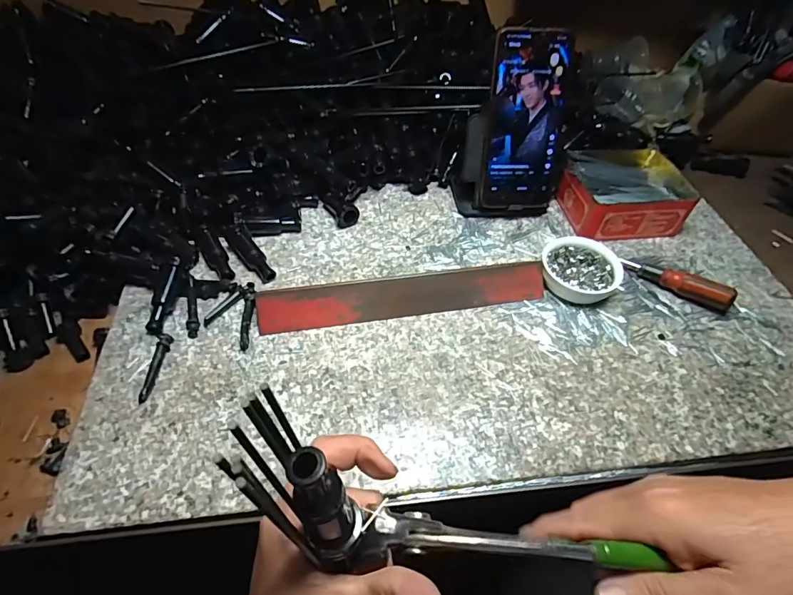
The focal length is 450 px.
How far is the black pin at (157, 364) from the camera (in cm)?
35.0
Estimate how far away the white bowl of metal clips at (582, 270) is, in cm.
42.6
